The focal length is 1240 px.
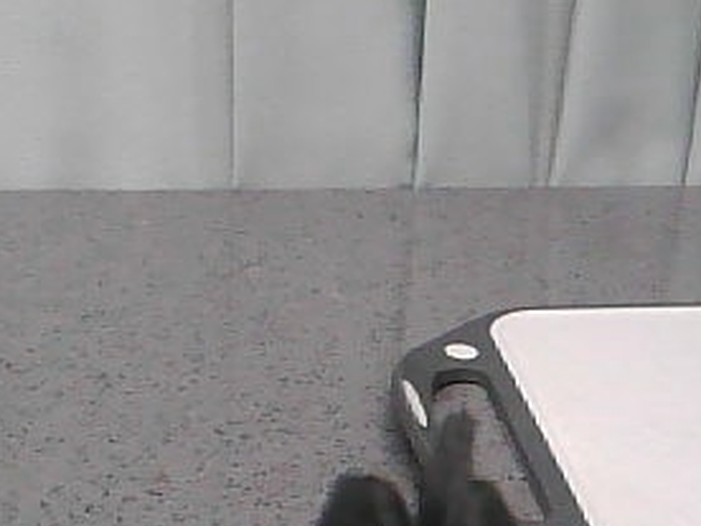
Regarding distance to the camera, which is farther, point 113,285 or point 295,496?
point 113,285

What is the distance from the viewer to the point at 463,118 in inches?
31.27

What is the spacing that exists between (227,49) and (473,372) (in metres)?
0.296

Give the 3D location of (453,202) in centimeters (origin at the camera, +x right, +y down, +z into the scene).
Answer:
(6.5, -3.9, 78.4)

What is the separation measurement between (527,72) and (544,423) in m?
0.337

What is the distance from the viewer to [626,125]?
2.681 feet

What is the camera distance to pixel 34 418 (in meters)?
0.514

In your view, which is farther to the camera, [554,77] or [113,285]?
[554,77]

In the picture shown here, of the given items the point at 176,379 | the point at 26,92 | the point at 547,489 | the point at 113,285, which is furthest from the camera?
the point at 26,92

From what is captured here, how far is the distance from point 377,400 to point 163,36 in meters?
0.307

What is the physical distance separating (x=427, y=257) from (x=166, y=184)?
7.21 inches

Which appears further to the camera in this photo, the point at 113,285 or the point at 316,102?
the point at 316,102

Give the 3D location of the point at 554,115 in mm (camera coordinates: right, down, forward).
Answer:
(133, -96, 805)

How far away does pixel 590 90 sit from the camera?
803 mm

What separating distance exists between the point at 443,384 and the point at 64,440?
163 mm

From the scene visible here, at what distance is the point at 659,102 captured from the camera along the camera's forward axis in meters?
0.815

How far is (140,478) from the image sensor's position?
474 mm

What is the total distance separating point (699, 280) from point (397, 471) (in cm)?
27.5

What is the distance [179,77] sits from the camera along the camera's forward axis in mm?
756

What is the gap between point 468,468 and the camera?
0.394 ft

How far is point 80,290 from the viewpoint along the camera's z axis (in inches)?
24.97

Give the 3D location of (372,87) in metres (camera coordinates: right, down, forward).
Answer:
(0.014, -0.109, 0.777)

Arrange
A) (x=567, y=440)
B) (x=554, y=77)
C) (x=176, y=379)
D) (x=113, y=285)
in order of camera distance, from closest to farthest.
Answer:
(x=567, y=440) → (x=176, y=379) → (x=113, y=285) → (x=554, y=77)
